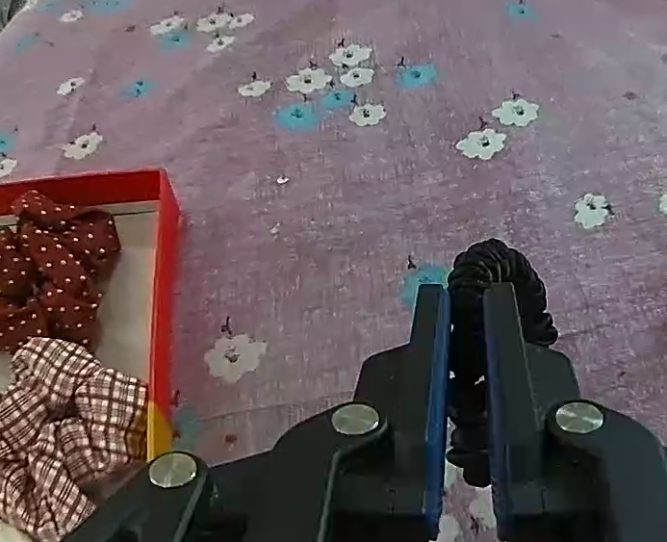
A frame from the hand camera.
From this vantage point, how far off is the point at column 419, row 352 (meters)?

Its depth is about 0.100 m.

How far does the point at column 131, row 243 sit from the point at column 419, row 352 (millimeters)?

About 226 mm, straight-line.

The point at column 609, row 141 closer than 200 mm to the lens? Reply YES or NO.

NO

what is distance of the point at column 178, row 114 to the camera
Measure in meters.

About 0.356 m.

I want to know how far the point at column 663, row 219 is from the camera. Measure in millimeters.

Looks like 263 mm.

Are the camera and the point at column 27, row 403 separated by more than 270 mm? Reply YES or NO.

NO

